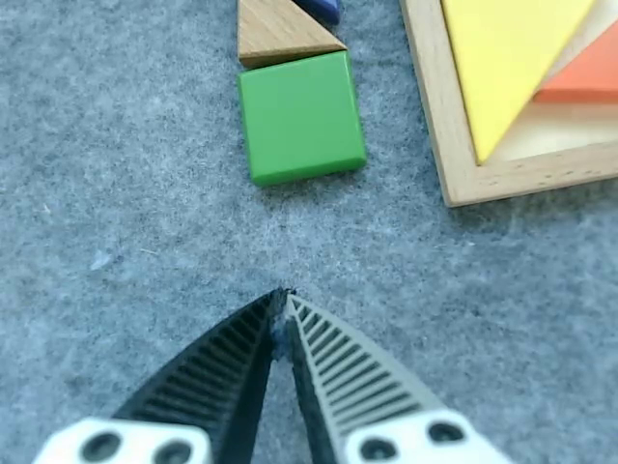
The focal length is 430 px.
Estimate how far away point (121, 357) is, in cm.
13.8
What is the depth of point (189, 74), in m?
0.14
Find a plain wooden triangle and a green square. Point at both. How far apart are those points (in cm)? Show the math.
Plain wooden triangle: pixel (285, 34), depth ≈ 13.2 cm
Green square: pixel (300, 117), depth ≈ 12.9 cm
Difference across the image ≈ 2.6 cm
Depth difference = 13.2 - 12.9 = 0.3 cm
Distance = √(difference across the image² + depth difference²) = √(2.6² + 0.3²) = 2.6 cm
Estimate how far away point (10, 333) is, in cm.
14.4
